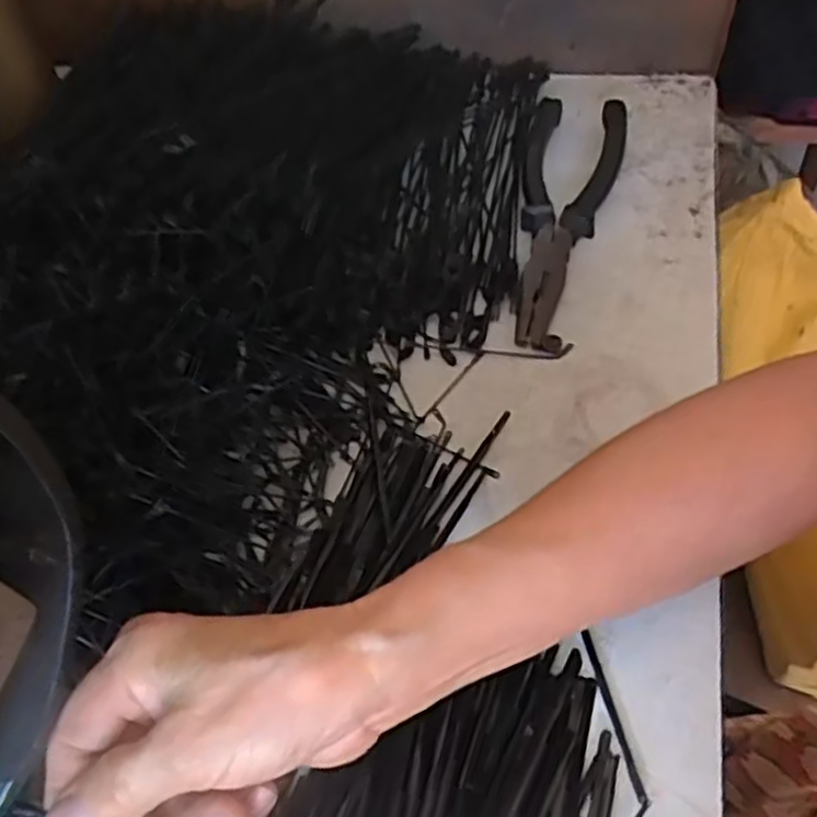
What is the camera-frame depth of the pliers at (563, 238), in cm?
45.9
